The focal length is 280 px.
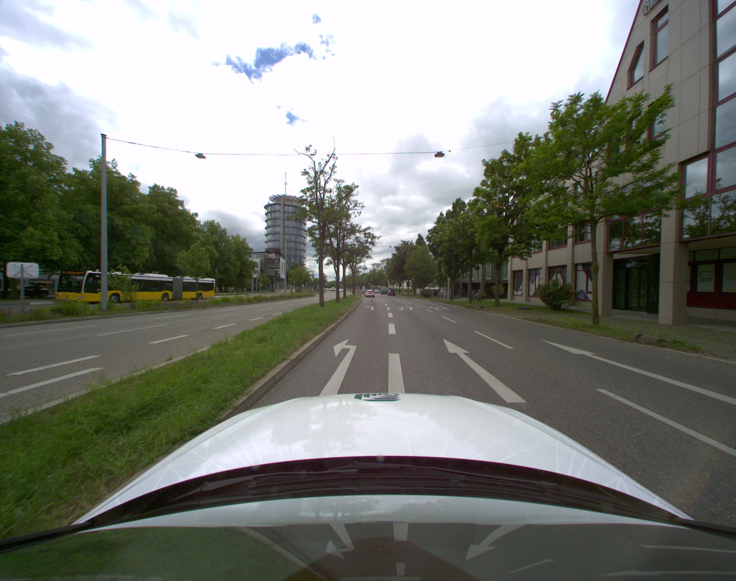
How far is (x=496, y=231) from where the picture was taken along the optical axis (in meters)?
18.2

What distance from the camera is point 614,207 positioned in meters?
8.83

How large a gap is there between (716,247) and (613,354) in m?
13.4

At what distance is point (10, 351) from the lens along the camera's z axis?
22.4ft

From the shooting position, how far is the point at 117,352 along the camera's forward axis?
657cm

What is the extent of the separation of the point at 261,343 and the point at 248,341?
278 millimetres

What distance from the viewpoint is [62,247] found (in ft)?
82.0

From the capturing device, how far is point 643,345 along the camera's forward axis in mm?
7344

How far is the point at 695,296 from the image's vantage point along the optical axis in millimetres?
14028

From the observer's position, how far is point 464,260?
105 ft

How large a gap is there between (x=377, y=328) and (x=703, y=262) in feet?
54.8

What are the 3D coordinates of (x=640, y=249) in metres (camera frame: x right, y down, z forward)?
(14.00, -2.02, 14.41)

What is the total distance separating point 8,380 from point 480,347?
9.05 metres

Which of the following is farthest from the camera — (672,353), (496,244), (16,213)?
(16,213)

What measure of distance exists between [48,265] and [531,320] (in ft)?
133

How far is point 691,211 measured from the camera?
11115 millimetres

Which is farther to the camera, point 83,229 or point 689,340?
point 83,229

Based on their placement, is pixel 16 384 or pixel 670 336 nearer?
pixel 16 384

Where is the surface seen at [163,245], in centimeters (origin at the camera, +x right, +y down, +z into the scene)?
(-2751, -559, 3620)

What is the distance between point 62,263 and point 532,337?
36.6 m

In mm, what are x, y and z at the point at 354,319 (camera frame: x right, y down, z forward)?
(-996, 1556, 14413)

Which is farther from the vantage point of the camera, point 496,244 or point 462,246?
point 462,246

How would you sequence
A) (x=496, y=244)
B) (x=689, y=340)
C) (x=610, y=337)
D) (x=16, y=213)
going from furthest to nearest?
(x=16, y=213) → (x=496, y=244) → (x=610, y=337) → (x=689, y=340)
